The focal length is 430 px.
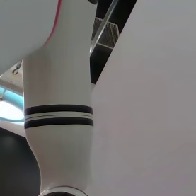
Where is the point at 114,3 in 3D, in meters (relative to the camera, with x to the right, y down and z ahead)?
(0.130, -0.701, 3.270)

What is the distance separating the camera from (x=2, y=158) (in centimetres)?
515.6

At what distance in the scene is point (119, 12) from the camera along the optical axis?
10.776ft

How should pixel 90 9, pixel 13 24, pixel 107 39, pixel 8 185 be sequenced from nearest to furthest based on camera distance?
pixel 13 24 < pixel 90 9 < pixel 107 39 < pixel 8 185

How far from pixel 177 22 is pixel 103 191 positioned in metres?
0.329

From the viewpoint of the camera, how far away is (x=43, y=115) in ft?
1.385

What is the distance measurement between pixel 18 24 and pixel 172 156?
0.459 m

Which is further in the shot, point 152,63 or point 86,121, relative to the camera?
point 152,63

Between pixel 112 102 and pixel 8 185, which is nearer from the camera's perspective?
pixel 112 102

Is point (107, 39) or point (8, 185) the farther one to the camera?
point (8, 185)

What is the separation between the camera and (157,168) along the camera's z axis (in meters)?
0.713

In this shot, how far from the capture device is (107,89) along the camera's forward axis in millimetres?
767

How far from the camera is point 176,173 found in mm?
703

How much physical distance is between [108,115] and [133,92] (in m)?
0.060

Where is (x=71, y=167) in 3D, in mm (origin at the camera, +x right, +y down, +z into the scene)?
(-27, 69, 426)

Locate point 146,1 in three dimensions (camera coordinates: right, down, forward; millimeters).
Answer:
(90, -176, 797)

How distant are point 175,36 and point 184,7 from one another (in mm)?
57

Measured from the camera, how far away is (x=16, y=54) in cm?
33.4

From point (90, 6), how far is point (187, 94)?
36.6 centimetres

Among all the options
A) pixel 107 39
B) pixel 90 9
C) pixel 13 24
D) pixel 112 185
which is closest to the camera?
pixel 13 24

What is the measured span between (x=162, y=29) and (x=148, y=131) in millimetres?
189

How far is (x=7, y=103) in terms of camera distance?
161.90 inches

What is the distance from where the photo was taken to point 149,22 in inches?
30.92
